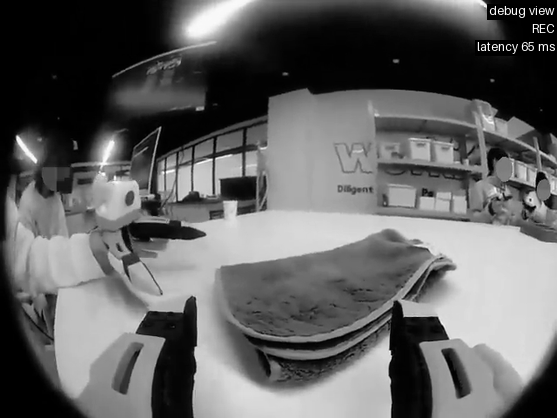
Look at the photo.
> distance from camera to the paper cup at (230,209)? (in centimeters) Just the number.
81.6
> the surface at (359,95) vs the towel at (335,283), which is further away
surface at (359,95)
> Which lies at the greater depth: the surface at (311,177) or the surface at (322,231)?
surface at (311,177)
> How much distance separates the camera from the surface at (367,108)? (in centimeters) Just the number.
233.4
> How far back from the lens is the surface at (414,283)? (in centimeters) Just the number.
15.9
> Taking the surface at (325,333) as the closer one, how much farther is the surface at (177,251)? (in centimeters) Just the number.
26.3
